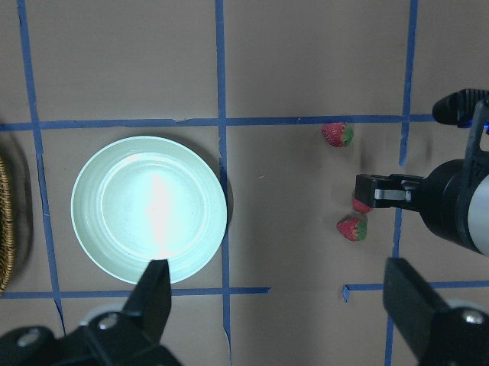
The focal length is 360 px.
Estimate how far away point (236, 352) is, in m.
0.53
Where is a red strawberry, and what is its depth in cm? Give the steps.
Location: (338, 133)
Endpoints: (324, 135), (353, 133)
Apparent size = √((353 − 324)² + (135 − 133)²) = 29 px
True size ≈ 3.5 cm
Distance = focal length × true size ÷ apparent size = 360 × 3.5 ÷ 29 = 43.4 cm
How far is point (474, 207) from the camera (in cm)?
25.3
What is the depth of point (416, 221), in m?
0.49
